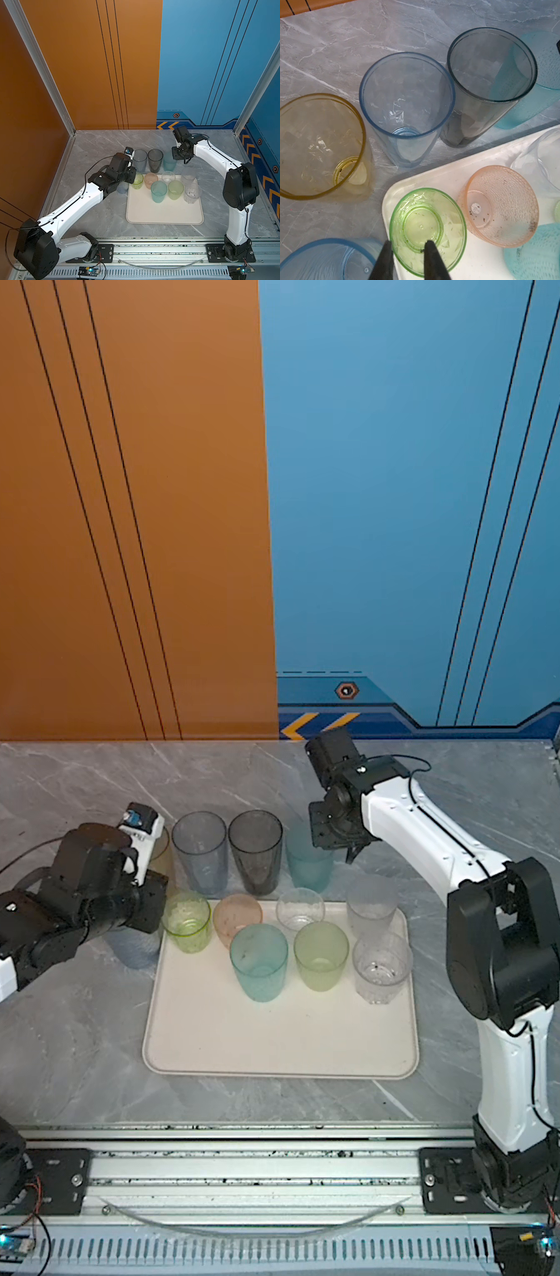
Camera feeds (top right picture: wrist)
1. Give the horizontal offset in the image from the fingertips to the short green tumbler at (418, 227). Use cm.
From here, 1.3 centimeters right.
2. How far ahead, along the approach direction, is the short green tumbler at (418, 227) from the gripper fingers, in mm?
About 118 millimeters, forward only.
